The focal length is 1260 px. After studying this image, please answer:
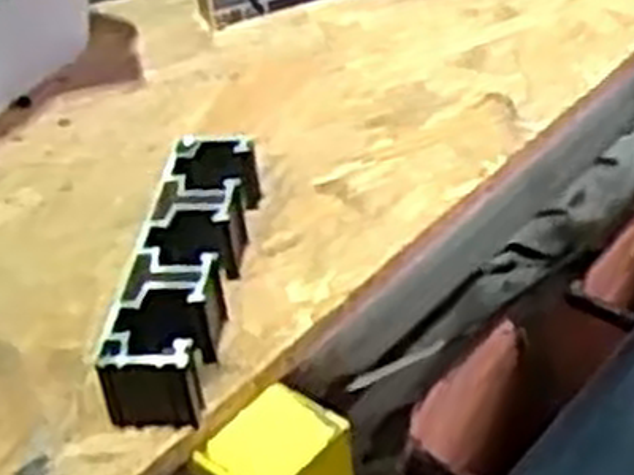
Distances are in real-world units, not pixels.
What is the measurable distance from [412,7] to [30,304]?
10.97 inches

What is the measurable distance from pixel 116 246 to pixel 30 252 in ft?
0.12

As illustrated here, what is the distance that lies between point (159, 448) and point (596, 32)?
32.8 centimetres

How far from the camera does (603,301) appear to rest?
1.09 metres

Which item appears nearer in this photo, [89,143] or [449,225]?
[449,225]

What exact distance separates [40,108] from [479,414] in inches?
20.32

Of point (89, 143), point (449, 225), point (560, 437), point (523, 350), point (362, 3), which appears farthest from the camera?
point (523, 350)

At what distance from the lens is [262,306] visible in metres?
0.49

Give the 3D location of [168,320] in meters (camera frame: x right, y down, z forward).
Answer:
(-0.052, 0.029, 0.447)

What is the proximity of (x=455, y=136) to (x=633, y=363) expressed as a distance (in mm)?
168

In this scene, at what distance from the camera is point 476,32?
64.1 cm

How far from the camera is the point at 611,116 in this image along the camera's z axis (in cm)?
61.6

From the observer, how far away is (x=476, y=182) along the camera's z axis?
0.54 meters

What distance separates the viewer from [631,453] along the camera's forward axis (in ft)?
1.33

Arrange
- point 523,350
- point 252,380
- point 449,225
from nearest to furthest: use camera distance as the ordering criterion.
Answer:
point 252,380, point 449,225, point 523,350

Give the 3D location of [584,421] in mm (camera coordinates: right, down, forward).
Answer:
(89, 62, 417)

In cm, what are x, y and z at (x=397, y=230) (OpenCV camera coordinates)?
(3.3, -0.3, 51.6)

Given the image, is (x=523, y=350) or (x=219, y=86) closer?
(x=219, y=86)

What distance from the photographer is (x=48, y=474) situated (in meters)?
0.43

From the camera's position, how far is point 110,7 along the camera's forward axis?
0.70m

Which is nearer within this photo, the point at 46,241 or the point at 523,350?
the point at 46,241

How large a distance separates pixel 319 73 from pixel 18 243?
0.569 ft

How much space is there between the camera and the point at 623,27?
2.078 feet
